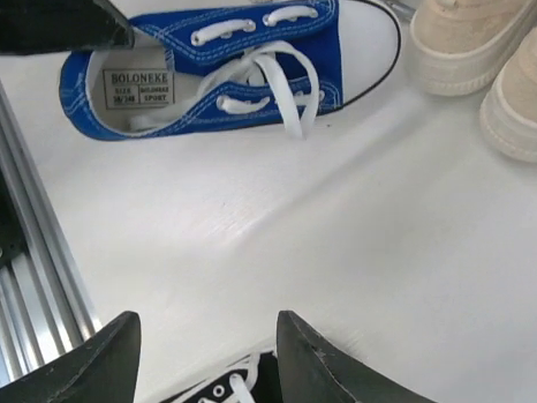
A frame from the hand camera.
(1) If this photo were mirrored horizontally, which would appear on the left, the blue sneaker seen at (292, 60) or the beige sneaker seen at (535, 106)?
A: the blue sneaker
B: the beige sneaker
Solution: B
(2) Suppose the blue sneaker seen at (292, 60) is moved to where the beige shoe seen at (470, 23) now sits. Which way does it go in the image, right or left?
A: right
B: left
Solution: A
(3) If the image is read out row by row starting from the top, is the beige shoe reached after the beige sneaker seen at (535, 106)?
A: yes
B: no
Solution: B
